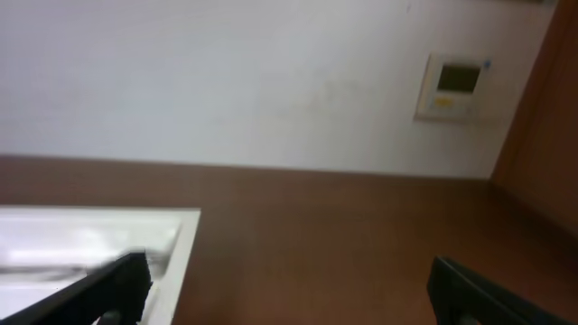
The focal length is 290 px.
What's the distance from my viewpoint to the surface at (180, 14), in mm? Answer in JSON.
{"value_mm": 518}

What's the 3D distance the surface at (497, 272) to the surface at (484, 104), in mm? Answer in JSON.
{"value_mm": 380}

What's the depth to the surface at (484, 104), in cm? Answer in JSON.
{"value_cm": 61.6}

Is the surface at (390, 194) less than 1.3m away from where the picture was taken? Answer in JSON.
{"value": true}

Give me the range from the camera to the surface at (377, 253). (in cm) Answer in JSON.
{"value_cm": 40.2}

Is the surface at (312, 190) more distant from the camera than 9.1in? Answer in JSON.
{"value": true}

